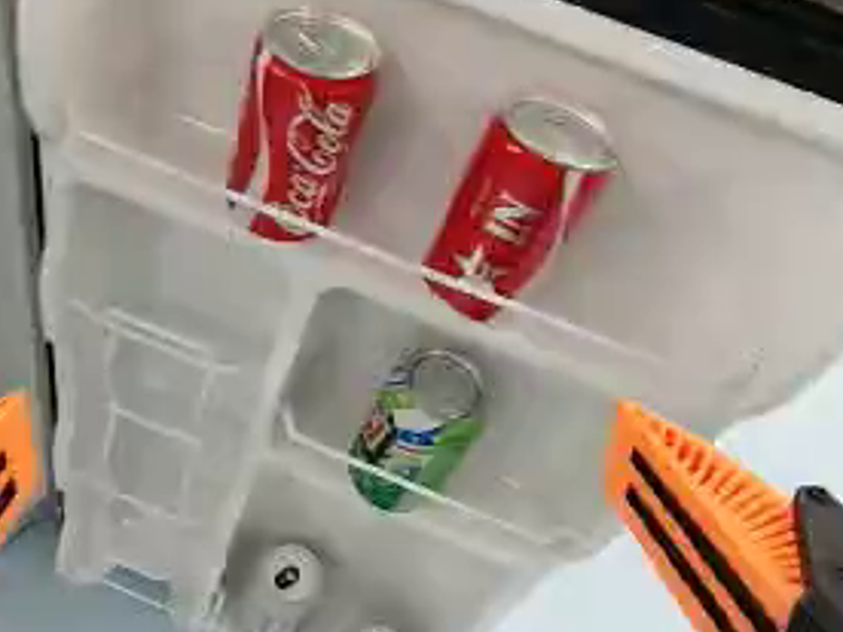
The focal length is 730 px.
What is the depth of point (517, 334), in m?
0.36
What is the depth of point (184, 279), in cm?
44.0
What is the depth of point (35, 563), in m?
0.81
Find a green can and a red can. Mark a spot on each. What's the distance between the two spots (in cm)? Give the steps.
Green can: pixel (426, 416), depth ≈ 43.1 cm
Red can: pixel (539, 166), depth ≈ 30.4 cm
Gap in the image plane ≈ 13.6 cm
Depth gap = 43.1 − 30.4 = 12.7 cm
Straight-line distance = √(gap in the image plane² + depth gap²) = √(13.6² + 12.7²) = 18.6 cm
